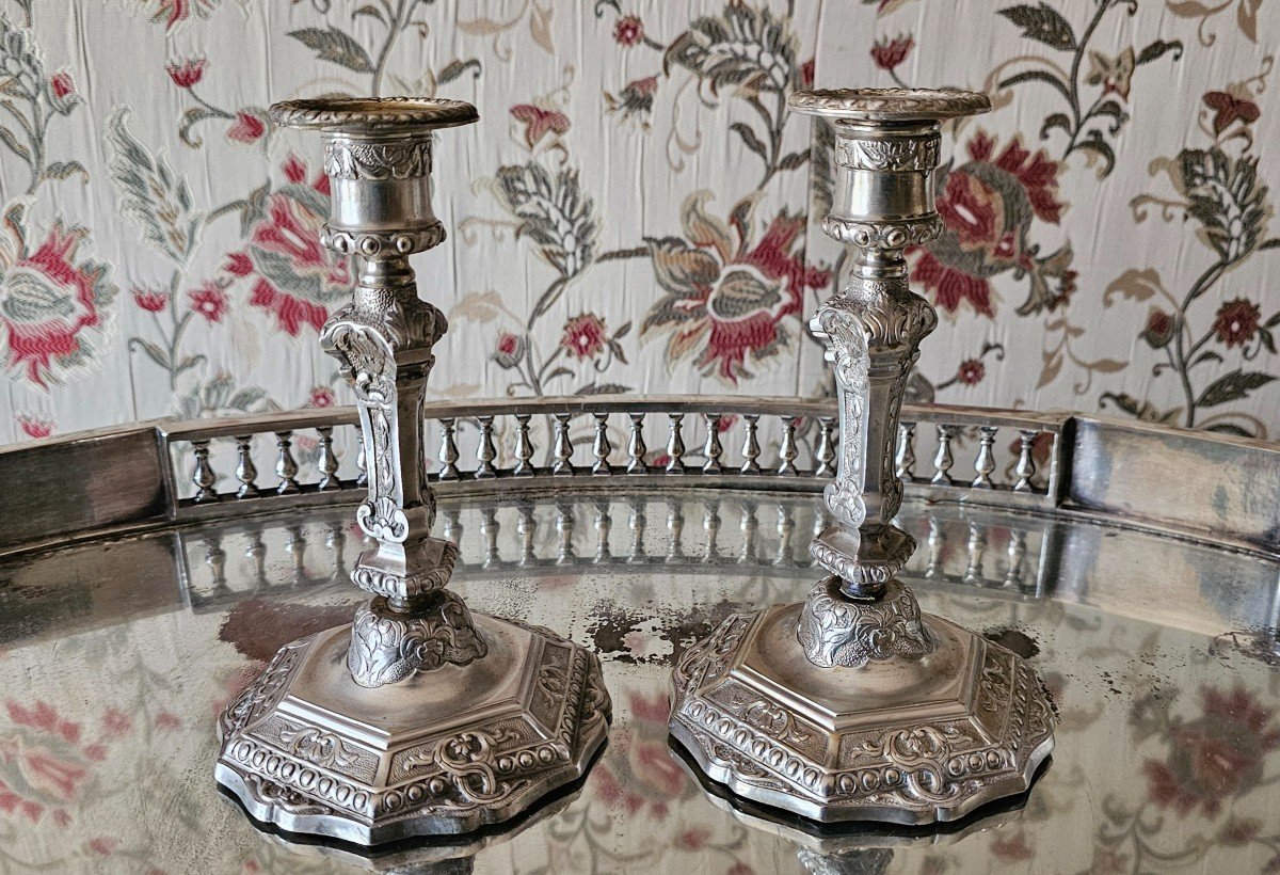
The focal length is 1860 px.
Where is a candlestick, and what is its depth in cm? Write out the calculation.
Location: (411, 642)
Edge pixels: (376, 104), (416, 831)
Apparent size = sqrt((416 - 376)^2 + (831 - 104)^2) = 728 px
Physical size ≈ 23.0 cm
Depth = focal length * physical size / apparent size = 1860 * 23.0 / 728 = 58.8 cm
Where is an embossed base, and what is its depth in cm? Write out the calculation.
Location: (412, 736)
Edge pixels: (217, 767), (608, 710)
Apparent size = sqrt((608 - 217)^2 + (767 - 710)^2) = 395 px
Physical size ≈ 12.5 cm
Depth = focal length * physical size / apparent size = 1860 * 12.5 / 395 = 58.9 cm
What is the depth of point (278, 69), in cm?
88.8
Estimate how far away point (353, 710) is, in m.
0.589
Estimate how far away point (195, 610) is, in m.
0.693
